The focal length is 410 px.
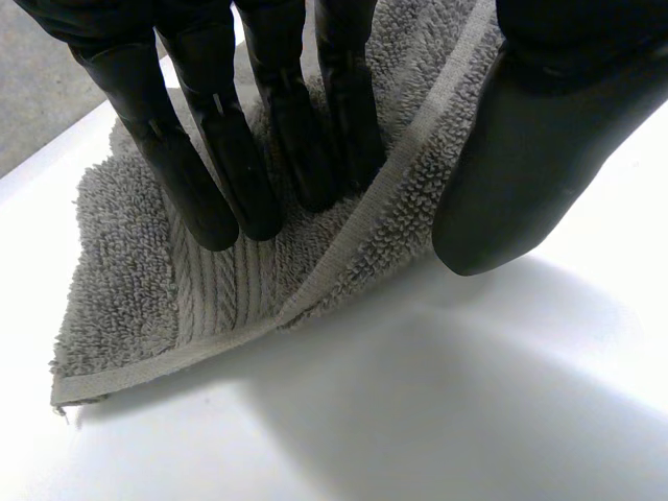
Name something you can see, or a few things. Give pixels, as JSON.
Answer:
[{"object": "towel", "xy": [120, 283]}]

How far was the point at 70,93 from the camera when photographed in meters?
0.57

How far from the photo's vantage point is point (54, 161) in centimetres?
48.5

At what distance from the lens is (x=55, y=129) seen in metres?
0.57

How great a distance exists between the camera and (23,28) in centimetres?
52.0
